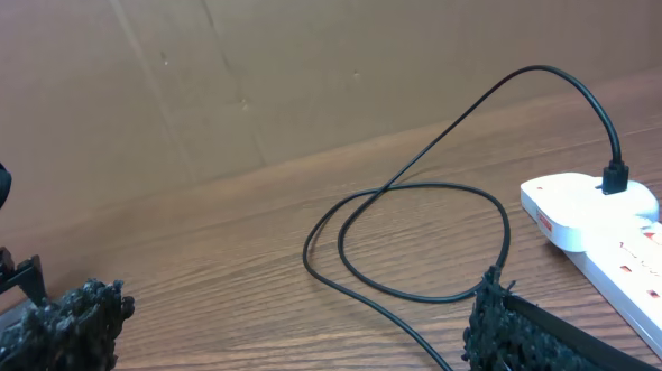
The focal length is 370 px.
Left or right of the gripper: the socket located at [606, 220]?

Right, that's it.

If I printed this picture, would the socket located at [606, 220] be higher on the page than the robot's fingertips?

Yes.

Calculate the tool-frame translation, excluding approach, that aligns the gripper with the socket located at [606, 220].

You'd move 21.9 cm right and 7.0 cm down.

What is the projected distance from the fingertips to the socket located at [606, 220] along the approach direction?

Around 14.9 cm forward.

